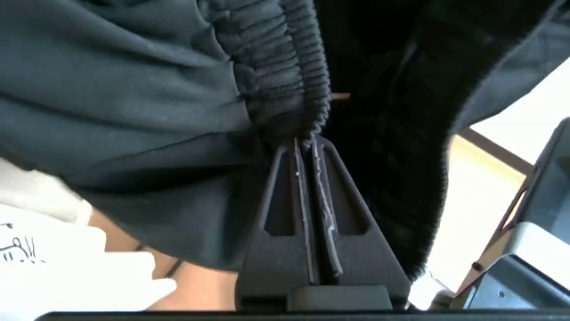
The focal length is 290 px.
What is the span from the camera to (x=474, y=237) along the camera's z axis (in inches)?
53.61
